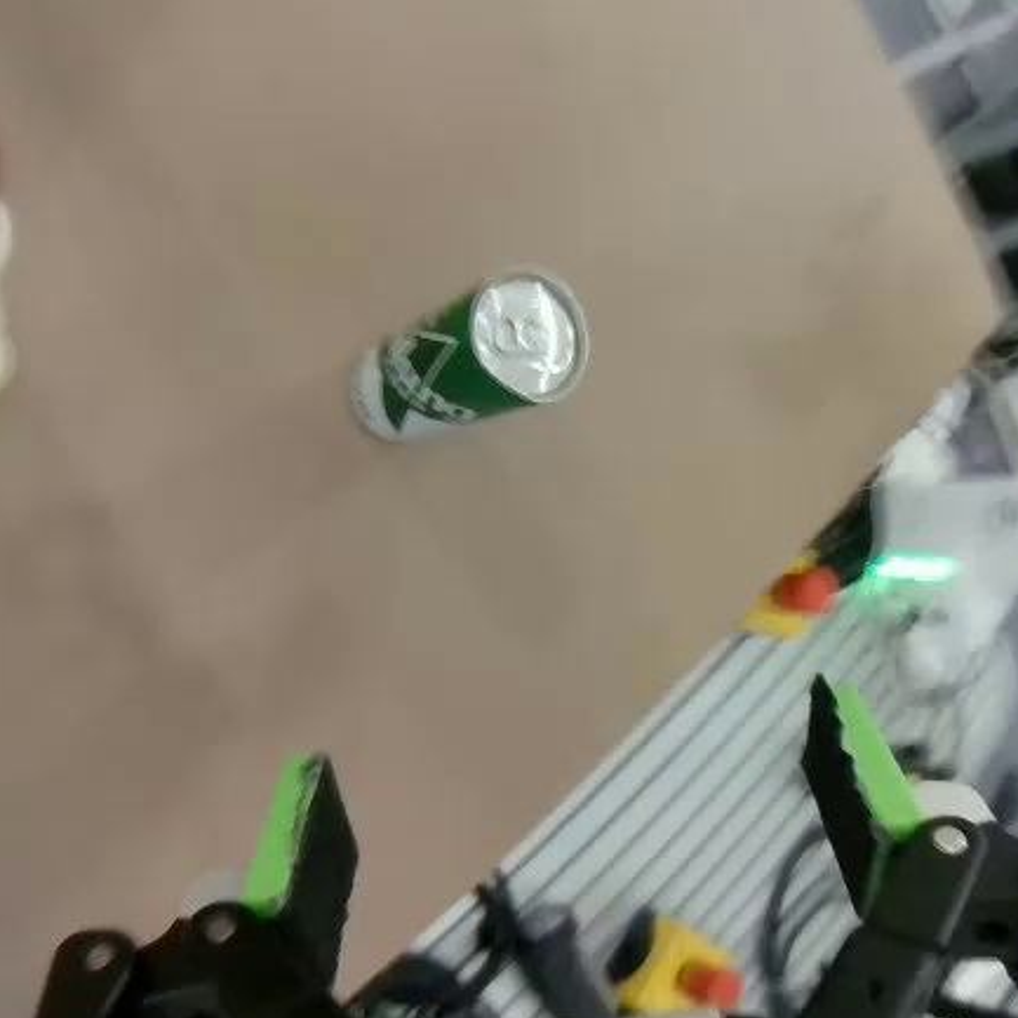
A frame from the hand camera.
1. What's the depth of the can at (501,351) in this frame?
Roughly 31.1 centimeters.
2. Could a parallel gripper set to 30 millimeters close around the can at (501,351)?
no
